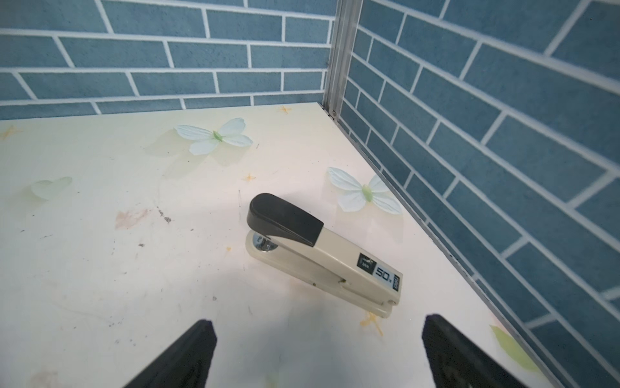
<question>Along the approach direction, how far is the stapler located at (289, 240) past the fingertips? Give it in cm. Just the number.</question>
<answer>8.5</answer>
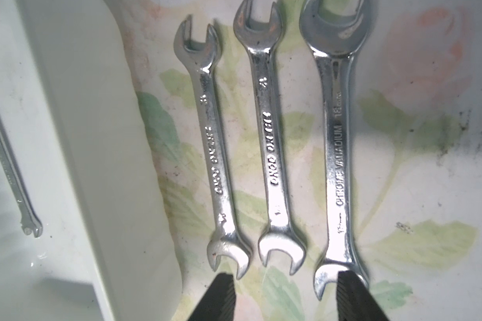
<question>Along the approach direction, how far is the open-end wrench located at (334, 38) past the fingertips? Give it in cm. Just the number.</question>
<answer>7.9</answer>
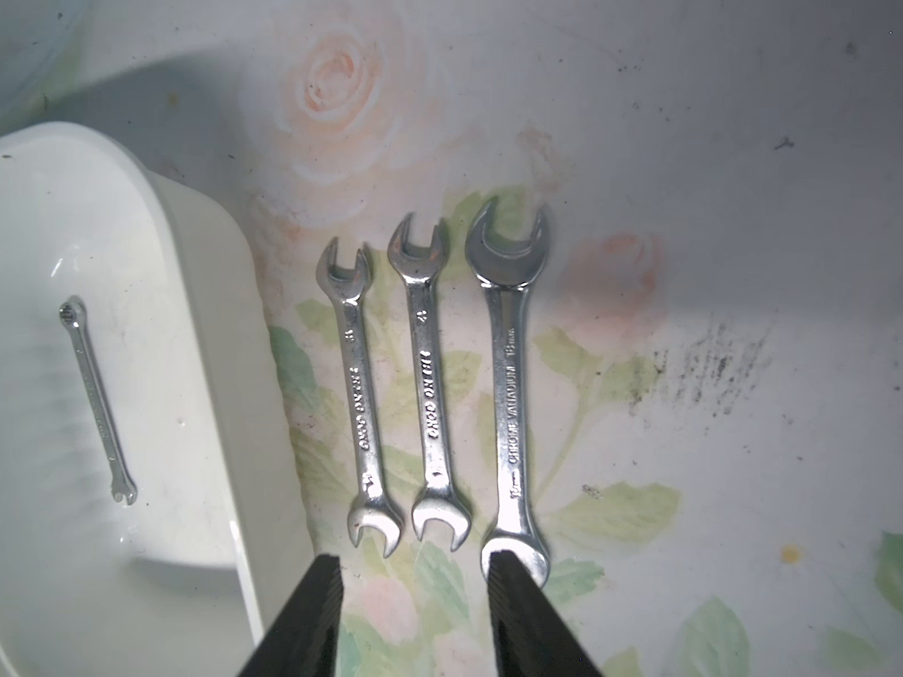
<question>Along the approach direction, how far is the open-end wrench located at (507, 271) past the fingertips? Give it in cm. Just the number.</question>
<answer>10.4</answer>
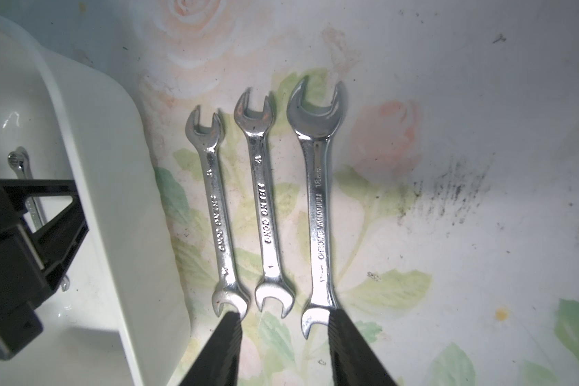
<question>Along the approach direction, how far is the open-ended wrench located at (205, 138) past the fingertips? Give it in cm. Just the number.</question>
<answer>10.2</answer>
